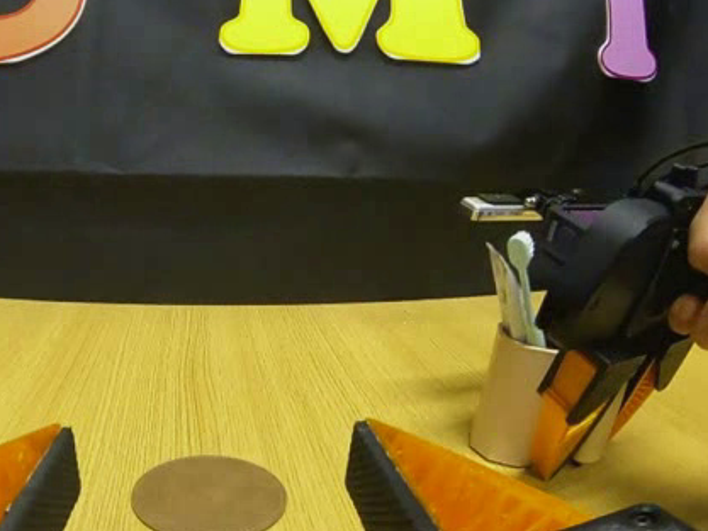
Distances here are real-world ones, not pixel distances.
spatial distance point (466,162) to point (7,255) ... 23.6 inches.
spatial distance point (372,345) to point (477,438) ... 8.1 inches.
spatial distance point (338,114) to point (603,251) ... 18.3 inches.
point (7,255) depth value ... 21.5 inches.
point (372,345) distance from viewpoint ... 21.3 inches.
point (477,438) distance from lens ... 13.9 inches.
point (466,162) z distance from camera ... 27.7 inches.
